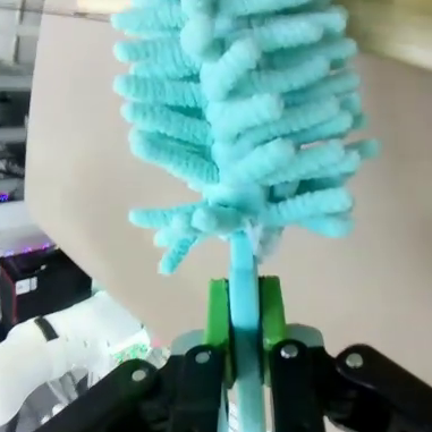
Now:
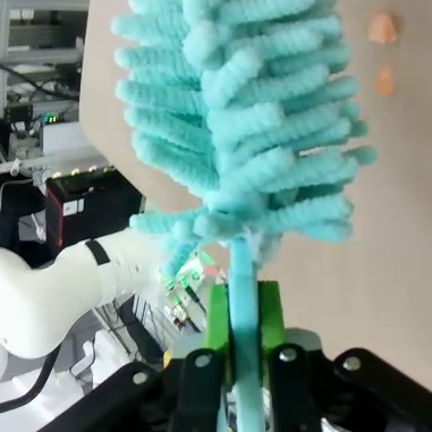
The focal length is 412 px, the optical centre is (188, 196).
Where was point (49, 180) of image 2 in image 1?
[1, 259]
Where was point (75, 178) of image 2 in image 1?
[27, 256]
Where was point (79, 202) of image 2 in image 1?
[32, 280]
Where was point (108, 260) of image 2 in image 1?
[57, 336]
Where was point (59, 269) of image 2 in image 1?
[12, 344]
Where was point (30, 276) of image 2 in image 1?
out of view
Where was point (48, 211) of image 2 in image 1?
[1, 290]
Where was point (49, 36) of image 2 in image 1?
out of view
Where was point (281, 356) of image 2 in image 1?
on the gripper
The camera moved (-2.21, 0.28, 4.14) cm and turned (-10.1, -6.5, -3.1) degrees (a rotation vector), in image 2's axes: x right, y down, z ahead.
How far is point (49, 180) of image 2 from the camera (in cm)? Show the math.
Match in image 1: (1, 259)
Lens distortion: too large to triangulate
Depth ~ 201.5 cm
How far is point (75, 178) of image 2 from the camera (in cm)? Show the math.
Match in image 1: (27, 256)
Lens distortion: too large to triangulate
Depth ~ 206.3 cm
